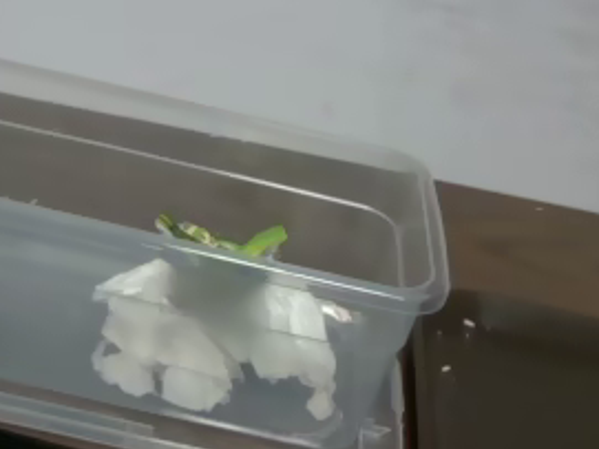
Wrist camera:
What's the z-distance of the spot at pixel x=363, y=111 from the camera?
(1) 16.0 cm
(2) 59.3 cm
(3) 30.8 cm
2

How far does the spot at pixel x=74, y=299 sit from the spot at pixel x=80, y=94?
(1) 6.6 cm
(2) 13.1 cm
(3) 3.4 cm
2

What is the distance between the camera and the spot at pixel x=74, y=299?
(1) 29.5 cm
(2) 125.1 cm
(3) 14.3 cm
(4) 60.8 cm
1

Next: depth of the spot at pixel x=560, y=43 minus depth of the spot at pixel x=359, y=324.
(1) 19.3 cm
(2) 28.6 cm
2

how far is it the spot at pixel x=359, y=324 to the spot at pixel x=560, y=43
(1) 64.5 cm
(2) 38.0 cm
2

How far does the camera sit from the spot at pixel x=547, y=160?
(1) 61.0 cm
(2) 115.1 cm
(3) 217.0 cm
1

